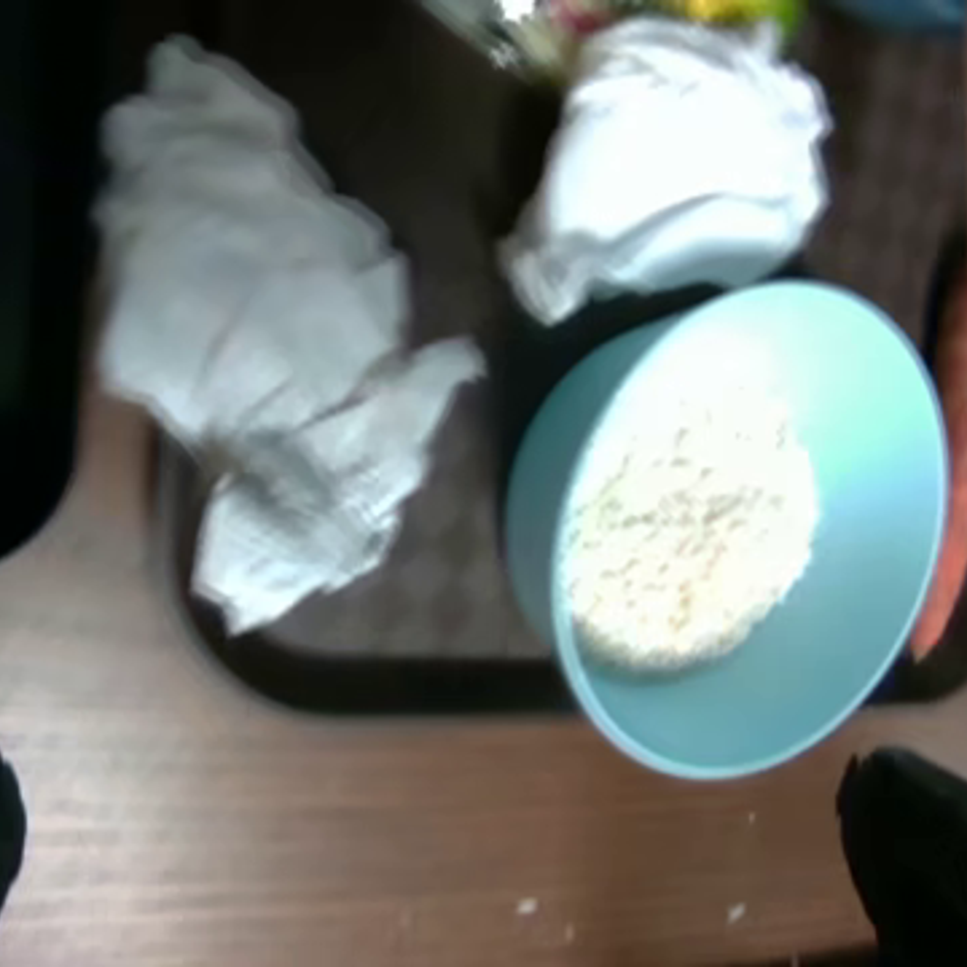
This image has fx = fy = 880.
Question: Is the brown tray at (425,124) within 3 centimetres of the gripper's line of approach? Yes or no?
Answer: no

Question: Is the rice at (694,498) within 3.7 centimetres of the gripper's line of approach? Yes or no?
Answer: no

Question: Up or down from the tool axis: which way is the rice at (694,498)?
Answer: You'd move down.

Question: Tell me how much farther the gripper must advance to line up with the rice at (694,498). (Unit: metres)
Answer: 0.140 metres along the approach axis.

